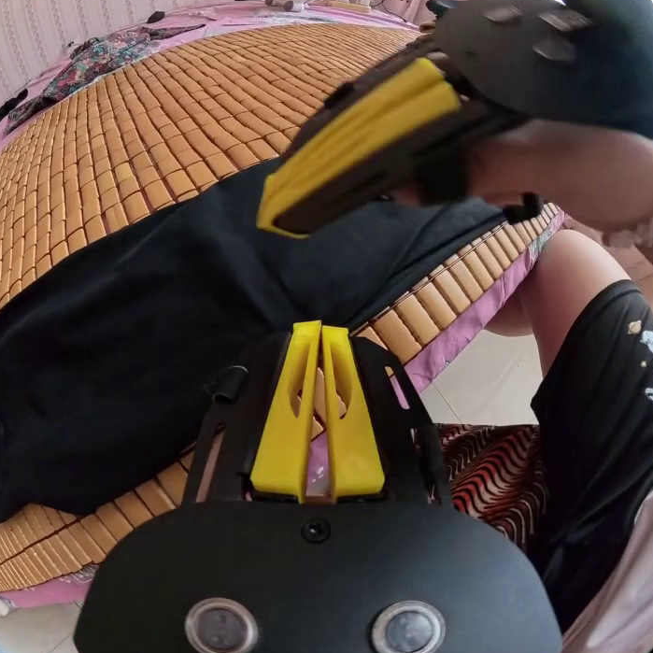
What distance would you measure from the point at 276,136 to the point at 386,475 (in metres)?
0.331

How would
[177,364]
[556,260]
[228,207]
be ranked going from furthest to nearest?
1. [556,260]
2. [228,207]
3. [177,364]

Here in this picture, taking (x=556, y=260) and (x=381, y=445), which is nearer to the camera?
(x=381, y=445)

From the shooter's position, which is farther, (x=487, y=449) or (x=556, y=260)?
(x=487, y=449)

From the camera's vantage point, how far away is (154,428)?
5.98 inches

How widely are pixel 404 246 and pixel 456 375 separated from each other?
76.8cm

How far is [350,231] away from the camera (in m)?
0.216

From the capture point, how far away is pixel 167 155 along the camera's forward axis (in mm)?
233

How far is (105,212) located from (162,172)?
7.4 centimetres

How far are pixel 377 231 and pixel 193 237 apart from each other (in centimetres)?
15.6

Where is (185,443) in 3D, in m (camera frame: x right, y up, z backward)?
(-0.097, -0.080, -0.155)

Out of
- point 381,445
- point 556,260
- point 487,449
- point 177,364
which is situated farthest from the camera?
point 487,449

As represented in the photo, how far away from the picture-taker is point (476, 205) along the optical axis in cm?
26.2

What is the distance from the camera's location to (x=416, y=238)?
0.229 m

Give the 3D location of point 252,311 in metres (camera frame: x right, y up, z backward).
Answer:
(-0.053, 0.011, -0.183)

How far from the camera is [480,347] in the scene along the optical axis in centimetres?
88.9

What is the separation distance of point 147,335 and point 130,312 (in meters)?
0.026

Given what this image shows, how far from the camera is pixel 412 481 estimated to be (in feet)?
0.198

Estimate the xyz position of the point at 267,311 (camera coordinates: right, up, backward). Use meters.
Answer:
(-0.042, 0.011, -0.184)

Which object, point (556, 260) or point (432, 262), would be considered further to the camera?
point (556, 260)

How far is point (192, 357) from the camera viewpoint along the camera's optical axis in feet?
0.552

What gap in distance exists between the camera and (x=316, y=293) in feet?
0.638

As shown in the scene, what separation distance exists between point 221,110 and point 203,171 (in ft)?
0.462
